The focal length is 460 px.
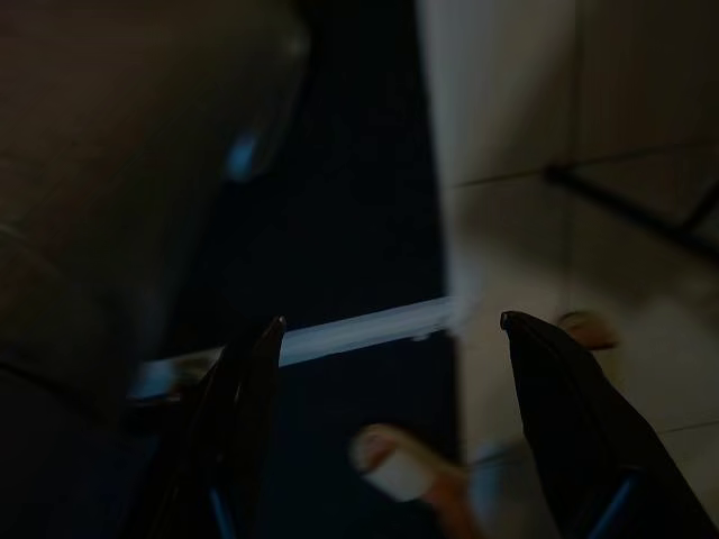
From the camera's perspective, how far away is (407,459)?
0.928 metres

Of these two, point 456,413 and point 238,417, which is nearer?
point 238,417

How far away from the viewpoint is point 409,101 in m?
0.697

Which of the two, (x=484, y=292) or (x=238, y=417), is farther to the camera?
(x=484, y=292)

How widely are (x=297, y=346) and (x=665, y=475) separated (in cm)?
78.0

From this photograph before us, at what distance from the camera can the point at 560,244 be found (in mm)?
840

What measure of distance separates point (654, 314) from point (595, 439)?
997mm

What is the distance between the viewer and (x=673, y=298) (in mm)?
897

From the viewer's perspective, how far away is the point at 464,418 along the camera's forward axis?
3.050ft

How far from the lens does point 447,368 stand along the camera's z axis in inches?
34.75

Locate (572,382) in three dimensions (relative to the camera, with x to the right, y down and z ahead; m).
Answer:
(0.038, 0.021, 0.081)

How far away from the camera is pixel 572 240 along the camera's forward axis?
842 mm

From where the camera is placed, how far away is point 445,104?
27.65 inches

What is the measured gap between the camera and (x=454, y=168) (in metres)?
0.750

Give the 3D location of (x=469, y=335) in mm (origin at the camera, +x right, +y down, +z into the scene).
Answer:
(209, 137, 872)

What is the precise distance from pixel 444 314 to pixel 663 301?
0.446 m

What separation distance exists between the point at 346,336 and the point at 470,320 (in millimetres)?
237

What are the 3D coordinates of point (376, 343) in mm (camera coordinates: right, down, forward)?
(32, 147, 846)

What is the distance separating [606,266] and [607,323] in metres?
0.119

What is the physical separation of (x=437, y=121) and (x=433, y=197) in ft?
0.401

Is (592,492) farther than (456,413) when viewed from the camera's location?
No
